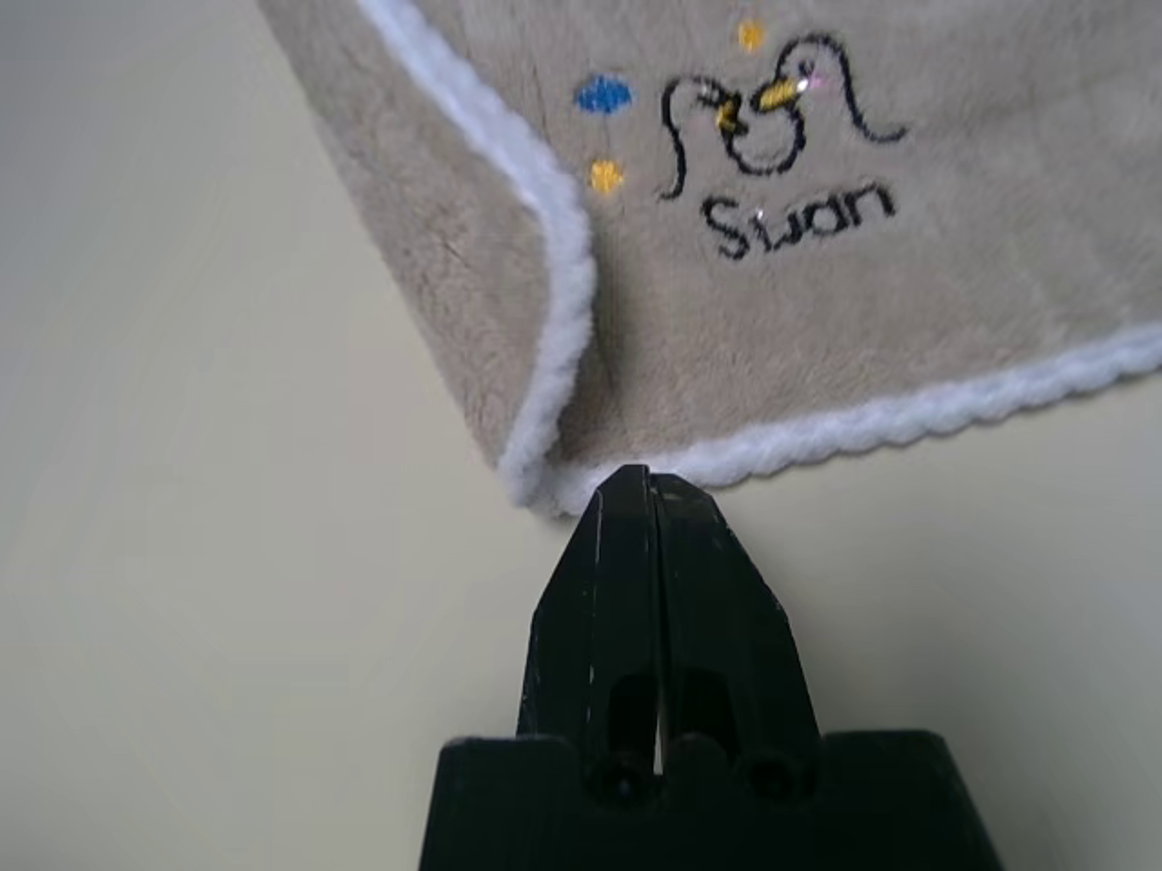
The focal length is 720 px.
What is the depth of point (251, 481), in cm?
14.8
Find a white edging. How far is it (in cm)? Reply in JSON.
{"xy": [498, 135], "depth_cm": 13.9}
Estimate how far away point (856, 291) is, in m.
0.149
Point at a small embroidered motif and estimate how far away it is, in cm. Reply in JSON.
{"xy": [603, 95], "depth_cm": 15.6}
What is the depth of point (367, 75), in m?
0.157
